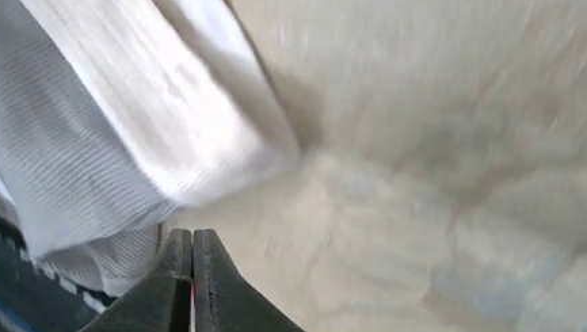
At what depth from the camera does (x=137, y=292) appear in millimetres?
96

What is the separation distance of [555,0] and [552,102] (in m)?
0.022

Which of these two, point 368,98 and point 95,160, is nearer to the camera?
point 368,98

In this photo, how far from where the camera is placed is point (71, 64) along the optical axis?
0.586 feet

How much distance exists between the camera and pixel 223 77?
0.572ft

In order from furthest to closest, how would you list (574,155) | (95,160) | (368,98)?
(95,160) → (368,98) → (574,155)

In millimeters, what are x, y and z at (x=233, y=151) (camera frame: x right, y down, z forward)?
(-18, -4, 170)

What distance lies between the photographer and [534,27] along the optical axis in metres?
0.138

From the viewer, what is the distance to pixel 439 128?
0.519 ft

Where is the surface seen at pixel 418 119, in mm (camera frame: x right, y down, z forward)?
(31, -12, 160)

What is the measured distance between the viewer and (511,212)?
0.516 feet

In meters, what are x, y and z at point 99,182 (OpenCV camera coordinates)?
(-0.064, 0.005, 0.187)

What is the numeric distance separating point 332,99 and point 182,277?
0.083 metres

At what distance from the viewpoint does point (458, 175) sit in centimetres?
16.1

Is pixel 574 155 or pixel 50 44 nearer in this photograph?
pixel 574 155

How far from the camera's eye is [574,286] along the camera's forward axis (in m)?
0.157

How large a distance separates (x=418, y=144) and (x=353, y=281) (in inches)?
2.14

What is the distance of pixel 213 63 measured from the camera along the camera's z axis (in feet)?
0.573

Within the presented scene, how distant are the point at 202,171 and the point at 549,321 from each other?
0.101 meters

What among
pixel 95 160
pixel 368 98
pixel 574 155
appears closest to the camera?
pixel 574 155

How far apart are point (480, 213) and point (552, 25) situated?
50 millimetres

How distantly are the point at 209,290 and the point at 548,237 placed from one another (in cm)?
9.5

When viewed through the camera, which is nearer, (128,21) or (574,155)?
(574,155)
